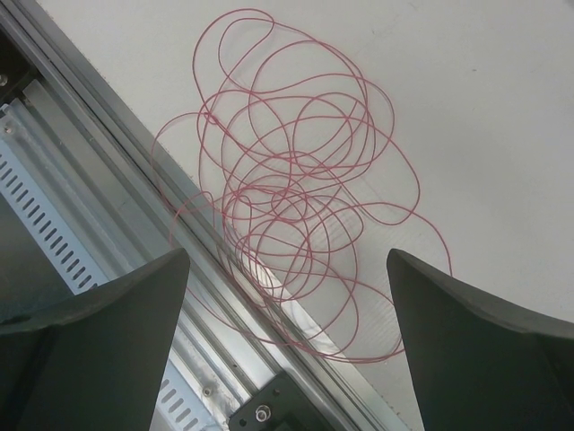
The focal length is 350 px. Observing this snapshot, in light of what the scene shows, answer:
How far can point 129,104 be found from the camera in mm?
365

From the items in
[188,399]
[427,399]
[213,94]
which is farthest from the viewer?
[213,94]

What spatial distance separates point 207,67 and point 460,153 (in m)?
0.258

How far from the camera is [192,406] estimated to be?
31.9cm

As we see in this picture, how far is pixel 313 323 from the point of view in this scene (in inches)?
12.36

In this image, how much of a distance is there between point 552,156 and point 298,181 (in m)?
0.219

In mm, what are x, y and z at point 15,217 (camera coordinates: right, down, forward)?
(-292, -3, 372)

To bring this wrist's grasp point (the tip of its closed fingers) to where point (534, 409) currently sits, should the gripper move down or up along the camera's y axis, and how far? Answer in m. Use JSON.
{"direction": "down", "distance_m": 0.017}

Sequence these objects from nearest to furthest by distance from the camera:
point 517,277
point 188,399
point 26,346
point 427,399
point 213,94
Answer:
1. point 26,346
2. point 427,399
3. point 517,277
4. point 188,399
5. point 213,94

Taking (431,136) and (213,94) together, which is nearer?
(431,136)

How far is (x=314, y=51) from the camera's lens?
33.9cm

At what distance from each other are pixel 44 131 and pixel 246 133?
0.745ft

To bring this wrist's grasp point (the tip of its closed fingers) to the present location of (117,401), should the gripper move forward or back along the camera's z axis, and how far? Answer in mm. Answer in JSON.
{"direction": "back", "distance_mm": 59}

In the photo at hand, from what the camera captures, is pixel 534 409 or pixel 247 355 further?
pixel 247 355

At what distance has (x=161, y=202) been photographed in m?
0.349

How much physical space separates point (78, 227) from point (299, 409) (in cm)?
28.0

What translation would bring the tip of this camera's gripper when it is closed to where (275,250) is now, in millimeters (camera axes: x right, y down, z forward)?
(-10, 10, 175)

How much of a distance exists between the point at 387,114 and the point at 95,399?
30.9 cm

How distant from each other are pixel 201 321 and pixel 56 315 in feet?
0.854

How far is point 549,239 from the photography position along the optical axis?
289 millimetres

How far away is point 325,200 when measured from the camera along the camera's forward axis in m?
0.322

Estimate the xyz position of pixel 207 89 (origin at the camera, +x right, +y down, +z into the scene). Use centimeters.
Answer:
(-8.1, -13.2, 35.3)

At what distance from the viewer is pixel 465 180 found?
0.304 metres

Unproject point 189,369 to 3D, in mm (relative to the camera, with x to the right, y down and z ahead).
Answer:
(-91, 139, 323)

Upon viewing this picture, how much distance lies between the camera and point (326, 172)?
325mm

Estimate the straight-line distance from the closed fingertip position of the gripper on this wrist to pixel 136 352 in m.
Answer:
0.067
